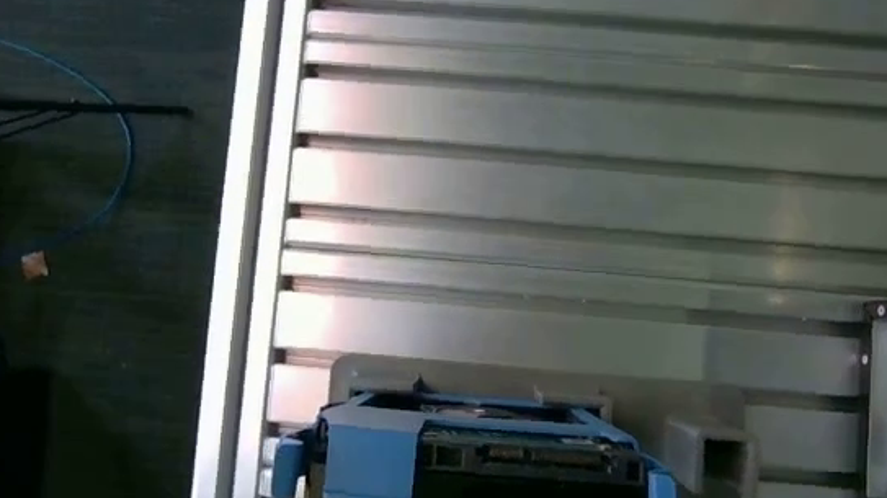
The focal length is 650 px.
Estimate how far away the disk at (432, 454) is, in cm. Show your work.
Physical size ≈ 11.0 cm
Opposite edges: (283, 443), (669, 472)
Size in the image = √((669 − 283)² + (472 − 443)²) = 387 px
Distance = focal length × physical size / size in the image = 650 × 11.0 / 387 = 18.5 cm
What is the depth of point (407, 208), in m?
0.35
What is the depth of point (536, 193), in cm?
35.1
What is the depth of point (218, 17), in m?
1.21
